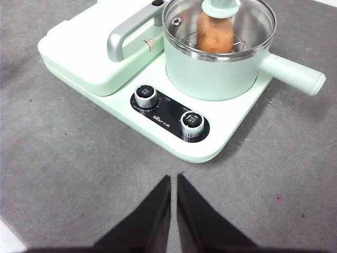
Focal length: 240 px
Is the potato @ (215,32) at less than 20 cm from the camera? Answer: no
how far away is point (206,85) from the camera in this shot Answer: Point (206,85) lies at roughly 33.8 cm from the camera.
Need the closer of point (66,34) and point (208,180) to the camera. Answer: Of point (66,34) and point (208,180), nearest the camera position is point (208,180).
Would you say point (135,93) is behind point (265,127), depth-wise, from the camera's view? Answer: no
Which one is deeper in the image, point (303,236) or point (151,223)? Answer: Seen from the camera, of point (151,223) and point (303,236) the further one is point (303,236).
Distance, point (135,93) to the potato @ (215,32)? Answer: The distance of point (135,93) from the potato @ (215,32) is about 14.1 cm.
